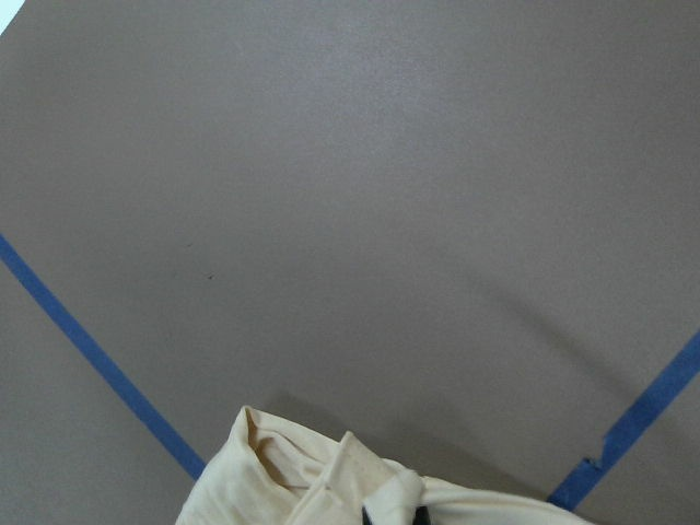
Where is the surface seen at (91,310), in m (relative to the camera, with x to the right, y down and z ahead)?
(-0.142, 0.027, 0.276)

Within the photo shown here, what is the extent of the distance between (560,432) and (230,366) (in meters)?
0.155

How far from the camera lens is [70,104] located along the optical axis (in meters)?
0.295

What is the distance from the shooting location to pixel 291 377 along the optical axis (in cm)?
24.3

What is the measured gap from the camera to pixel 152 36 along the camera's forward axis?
286 millimetres

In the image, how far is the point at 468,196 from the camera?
232 mm

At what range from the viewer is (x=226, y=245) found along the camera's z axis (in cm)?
26.0

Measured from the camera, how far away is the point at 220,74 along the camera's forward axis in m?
0.272

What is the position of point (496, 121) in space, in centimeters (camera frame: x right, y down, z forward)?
(6.6, -6.4, 23.2)

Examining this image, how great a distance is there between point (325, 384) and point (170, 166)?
14.3cm

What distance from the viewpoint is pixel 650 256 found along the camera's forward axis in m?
0.210

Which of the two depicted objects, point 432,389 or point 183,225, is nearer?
point 432,389

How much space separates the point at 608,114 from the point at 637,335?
9.6 cm

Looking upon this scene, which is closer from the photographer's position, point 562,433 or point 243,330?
point 562,433

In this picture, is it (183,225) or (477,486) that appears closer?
(477,486)

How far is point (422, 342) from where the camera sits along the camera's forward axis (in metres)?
0.230

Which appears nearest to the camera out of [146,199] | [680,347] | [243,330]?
[680,347]

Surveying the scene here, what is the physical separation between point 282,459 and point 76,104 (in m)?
0.234

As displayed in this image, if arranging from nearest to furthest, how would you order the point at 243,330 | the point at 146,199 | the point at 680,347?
1. the point at 680,347
2. the point at 243,330
3. the point at 146,199

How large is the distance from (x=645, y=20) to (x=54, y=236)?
32.0 cm

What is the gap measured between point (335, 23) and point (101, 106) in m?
0.143

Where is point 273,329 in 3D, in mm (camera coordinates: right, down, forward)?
(-38, 34, 248)

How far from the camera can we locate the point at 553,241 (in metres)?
0.220
